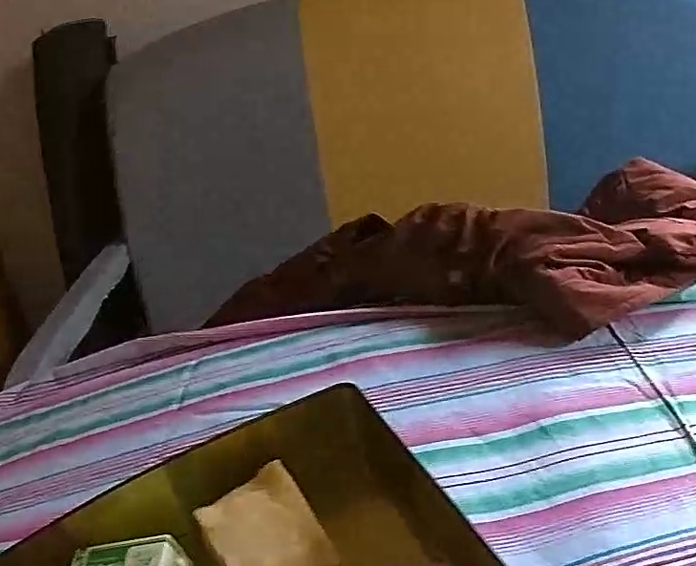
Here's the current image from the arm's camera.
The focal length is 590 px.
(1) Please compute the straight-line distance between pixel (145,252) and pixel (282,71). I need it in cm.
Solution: 39.2 centimetres
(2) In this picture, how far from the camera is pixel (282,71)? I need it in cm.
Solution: 97.7 centimetres
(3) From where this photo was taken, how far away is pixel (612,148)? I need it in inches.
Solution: 37.7 inches
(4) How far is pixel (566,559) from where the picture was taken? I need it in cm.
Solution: 24.7 centimetres
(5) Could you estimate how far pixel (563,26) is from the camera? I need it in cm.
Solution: 93.0 centimetres
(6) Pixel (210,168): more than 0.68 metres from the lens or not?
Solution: yes
